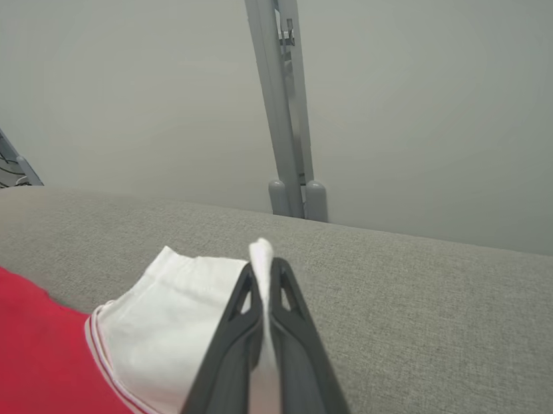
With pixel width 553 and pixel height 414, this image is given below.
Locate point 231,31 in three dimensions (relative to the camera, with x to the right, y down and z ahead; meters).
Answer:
(-0.066, -0.255, 0.503)

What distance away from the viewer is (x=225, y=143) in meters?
0.63

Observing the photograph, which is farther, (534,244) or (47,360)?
(534,244)

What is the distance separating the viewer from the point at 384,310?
0.776 feet

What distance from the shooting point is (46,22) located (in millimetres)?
650

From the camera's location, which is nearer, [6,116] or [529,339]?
[529,339]

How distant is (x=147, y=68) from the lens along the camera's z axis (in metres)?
0.61

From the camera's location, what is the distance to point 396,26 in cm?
41.8

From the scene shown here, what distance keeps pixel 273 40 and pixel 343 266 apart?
359mm

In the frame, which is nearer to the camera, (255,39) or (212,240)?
(212,240)

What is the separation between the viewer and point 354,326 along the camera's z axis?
0.738 ft

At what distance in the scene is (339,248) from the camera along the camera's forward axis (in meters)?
0.31

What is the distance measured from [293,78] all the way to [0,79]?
818 millimetres

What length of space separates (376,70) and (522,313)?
1.130 ft

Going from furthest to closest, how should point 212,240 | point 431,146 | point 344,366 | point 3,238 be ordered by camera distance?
point 431,146, point 3,238, point 212,240, point 344,366

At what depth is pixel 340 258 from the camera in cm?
29.3

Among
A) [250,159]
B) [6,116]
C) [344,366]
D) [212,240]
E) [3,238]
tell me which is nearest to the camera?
[344,366]

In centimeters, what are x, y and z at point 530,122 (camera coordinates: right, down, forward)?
(30.0, -9.9, 40.4)

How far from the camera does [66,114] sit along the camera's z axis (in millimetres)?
796

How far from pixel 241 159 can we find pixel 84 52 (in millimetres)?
376

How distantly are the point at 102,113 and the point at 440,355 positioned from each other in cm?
78.9

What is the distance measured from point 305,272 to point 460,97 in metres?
0.32

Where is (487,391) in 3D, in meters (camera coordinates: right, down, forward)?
(0.121, 0.105, 0.179)
